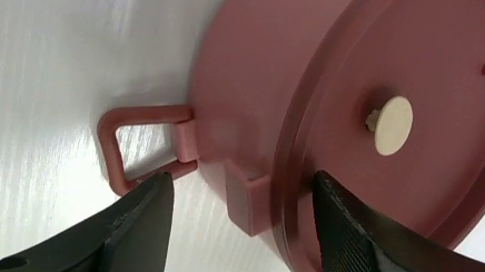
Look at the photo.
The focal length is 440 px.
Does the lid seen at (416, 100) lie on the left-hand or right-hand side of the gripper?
right
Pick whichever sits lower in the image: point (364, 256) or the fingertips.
point (364, 256)
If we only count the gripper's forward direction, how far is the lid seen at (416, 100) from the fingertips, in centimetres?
3.2 cm
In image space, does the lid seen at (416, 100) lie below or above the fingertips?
above
